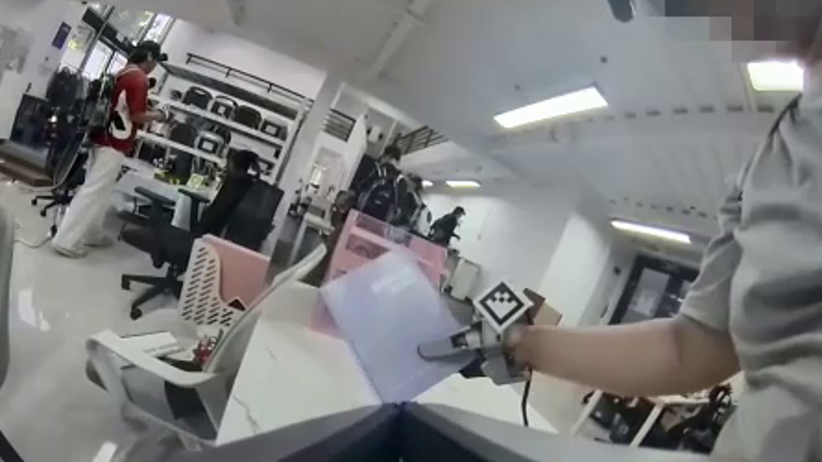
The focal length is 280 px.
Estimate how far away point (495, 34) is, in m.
1.846
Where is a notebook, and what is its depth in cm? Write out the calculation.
Location: (386, 307)
Edges: (361, 266), (433, 385)
Size in pixels = sqrt((433 - 361)^2 + (385 - 266)^2) = 139 px
True size ≈ 25.3 cm
Distance = focal length * true size / size in pixels = 280 * 25.3 / 139 = 51.0 cm
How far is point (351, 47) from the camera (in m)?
2.844
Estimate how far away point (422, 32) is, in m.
2.176
